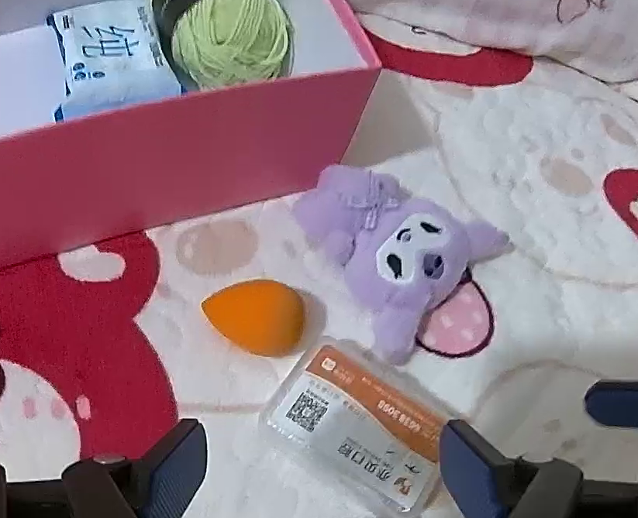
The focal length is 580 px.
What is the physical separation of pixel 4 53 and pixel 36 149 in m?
0.205

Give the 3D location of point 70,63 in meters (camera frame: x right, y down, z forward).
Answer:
(-0.159, -0.128, 0.334)

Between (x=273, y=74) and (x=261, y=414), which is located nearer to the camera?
(x=261, y=414)

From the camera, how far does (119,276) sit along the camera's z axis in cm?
30.8

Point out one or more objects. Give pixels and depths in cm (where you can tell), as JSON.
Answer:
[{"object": "blue-and-white packet", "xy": [110, 59], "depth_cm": 34.5}, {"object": "clear card case", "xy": [358, 438]}, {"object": "purple plush toy", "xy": [405, 276], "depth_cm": 31.1}, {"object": "bed", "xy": [560, 314], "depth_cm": 35.0}, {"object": "green yarn ball", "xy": [226, 20], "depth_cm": 33.2}, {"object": "pink box", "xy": [94, 190], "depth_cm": 27.2}]

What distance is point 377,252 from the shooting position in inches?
12.40

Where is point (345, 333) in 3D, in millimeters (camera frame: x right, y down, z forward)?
(15, 41, 321)

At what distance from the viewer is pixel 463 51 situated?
0.457m

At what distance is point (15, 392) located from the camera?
263mm

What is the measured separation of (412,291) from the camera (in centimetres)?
30.9

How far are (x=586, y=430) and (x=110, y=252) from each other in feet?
0.978

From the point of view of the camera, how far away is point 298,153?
0.321 meters

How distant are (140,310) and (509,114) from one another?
310mm

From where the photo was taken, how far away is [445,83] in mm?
429

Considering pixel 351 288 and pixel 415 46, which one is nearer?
pixel 351 288

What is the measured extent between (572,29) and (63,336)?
1.509 ft

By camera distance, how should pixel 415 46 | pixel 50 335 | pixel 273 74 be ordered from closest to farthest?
pixel 50 335
pixel 273 74
pixel 415 46

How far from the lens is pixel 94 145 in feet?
0.795
